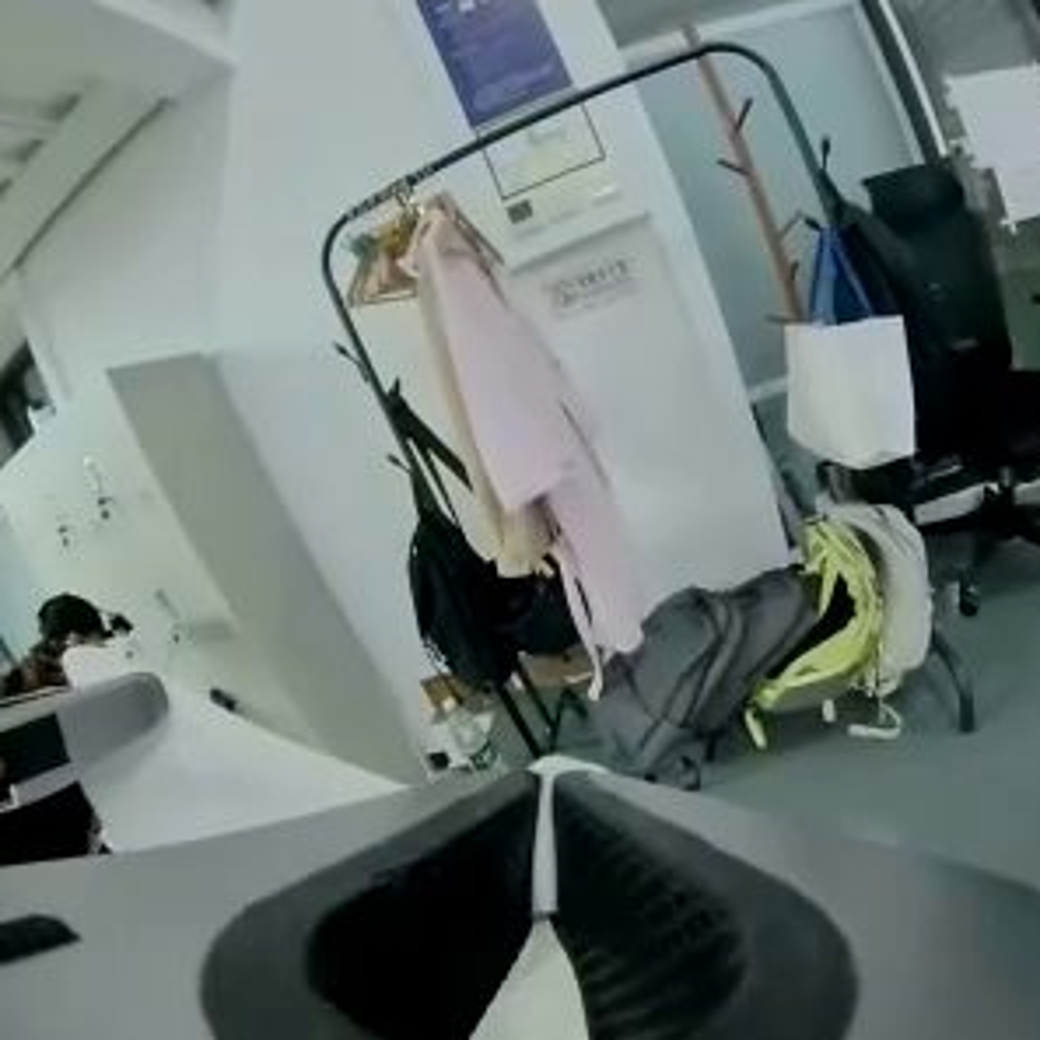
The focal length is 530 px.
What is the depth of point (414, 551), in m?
1.27
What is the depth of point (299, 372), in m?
1.58
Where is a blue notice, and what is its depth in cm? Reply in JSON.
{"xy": [498, 47], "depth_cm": 115.4}
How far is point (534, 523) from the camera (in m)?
1.00
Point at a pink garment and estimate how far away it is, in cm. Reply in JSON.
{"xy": [527, 421], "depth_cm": 92.3}
